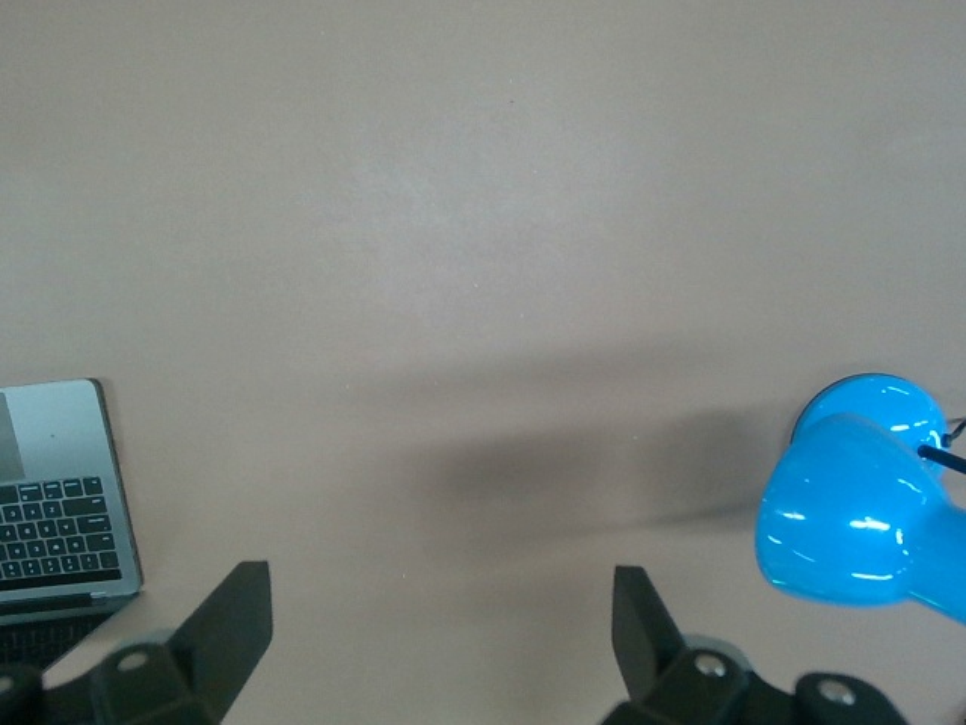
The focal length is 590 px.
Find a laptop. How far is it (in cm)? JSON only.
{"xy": [68, 555], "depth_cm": 55.1}
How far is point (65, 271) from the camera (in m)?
0.52
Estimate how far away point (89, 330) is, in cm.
52.3
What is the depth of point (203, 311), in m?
0.52
